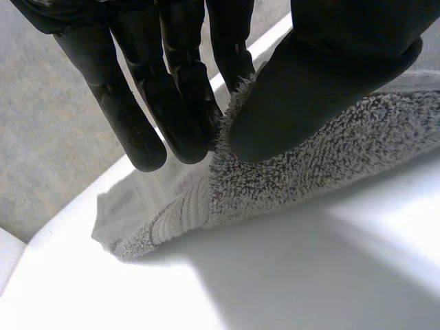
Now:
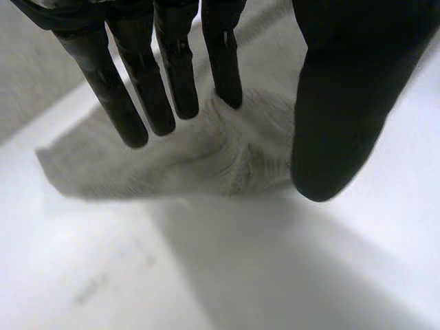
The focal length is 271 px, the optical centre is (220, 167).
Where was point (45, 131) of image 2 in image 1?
[123, 176]
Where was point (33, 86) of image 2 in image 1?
[113, 133]
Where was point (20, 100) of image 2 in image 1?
[102, 146]
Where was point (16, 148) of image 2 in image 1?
[96, 194]
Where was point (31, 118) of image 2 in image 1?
[110, 164]
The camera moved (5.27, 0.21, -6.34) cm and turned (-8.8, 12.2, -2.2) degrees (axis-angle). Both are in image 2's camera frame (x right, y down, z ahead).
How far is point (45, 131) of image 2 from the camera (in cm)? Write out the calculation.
In image 1: (123, 176)
Lens distortion: small
With the camera's turn undone = (123, 176) rotated by (8.8, -12.2, 2.2) degrees = (51, 127)
Shift in x = 51 - 45 = 6 px, too small to triangulate
Depth ≈ 53.2 cm
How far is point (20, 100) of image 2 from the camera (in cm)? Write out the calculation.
In image 1: (102, 146)
Lens distortion: small
With the camera's turn undone = (102, 146) rotated by (8.8, -12.2, 2.2) degrees = (22, 91)
Shift in y = 91 - 100 = -9 px, too small to triangulate
Depth ≈ 58.3 cm
